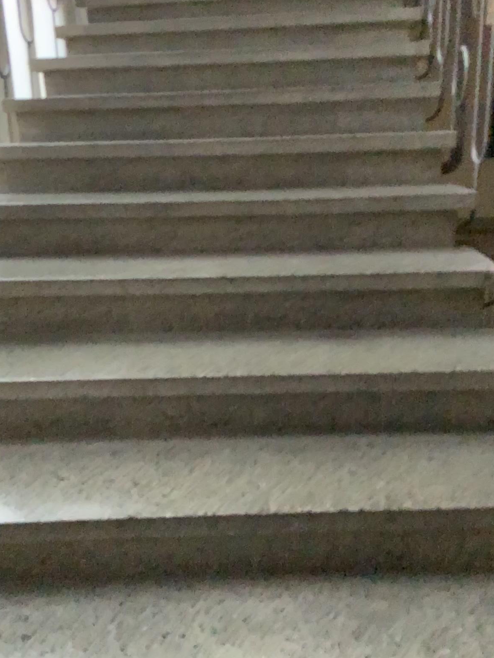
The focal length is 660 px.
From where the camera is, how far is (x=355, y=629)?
1.13 metres

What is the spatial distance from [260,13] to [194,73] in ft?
2.02

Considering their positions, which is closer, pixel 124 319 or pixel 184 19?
pixel 124 319

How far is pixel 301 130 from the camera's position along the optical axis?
7.74ft

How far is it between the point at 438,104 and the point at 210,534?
1.76m

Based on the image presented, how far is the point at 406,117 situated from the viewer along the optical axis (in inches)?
91.7

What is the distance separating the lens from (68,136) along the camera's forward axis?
8.11 feet

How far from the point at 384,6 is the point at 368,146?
4.05ft

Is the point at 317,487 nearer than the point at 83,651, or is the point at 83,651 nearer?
the point at 83,651

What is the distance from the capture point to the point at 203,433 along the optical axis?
1.51 metres

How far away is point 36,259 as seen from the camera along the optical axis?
1.96 meters

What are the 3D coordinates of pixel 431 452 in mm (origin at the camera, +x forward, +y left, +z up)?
(1410, -396, -266)

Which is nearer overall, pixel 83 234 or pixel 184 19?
pixel 83 234

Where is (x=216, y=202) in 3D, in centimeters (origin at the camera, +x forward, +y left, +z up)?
(200, 9, 38)

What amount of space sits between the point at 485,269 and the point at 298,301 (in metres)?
0.48

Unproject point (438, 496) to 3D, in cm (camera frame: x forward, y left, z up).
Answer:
(125, -36, -32)

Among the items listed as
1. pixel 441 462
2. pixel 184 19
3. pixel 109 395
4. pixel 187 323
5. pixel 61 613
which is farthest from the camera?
pixel 184 19

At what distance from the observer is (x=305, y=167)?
2.20 metres

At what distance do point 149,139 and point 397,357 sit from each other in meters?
1.35

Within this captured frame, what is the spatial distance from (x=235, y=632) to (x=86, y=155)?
171 cm

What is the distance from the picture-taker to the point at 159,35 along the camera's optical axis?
2966 millimetres

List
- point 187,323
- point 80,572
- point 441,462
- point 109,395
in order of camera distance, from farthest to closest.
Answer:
1. point 187,323
2. point 109,395
3. point 441,462
4. point 80,572

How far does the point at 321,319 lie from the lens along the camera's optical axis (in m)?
1.73
